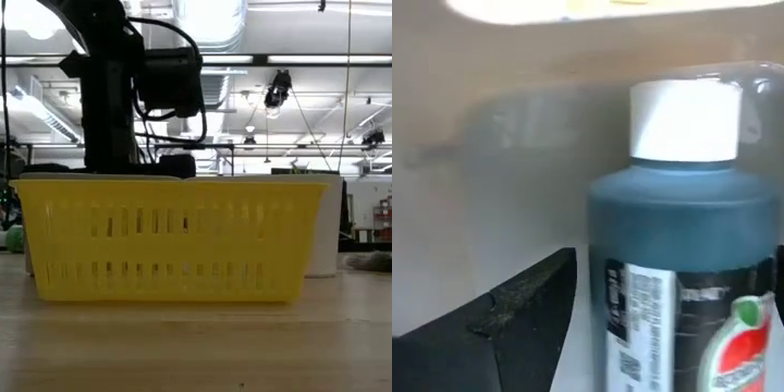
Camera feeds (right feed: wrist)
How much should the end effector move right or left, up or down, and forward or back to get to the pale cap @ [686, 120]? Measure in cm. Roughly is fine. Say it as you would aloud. Right: zero centimetres, up: five centimetres and back: two centimetres
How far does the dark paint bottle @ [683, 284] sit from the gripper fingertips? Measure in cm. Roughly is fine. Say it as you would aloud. Three centimetres
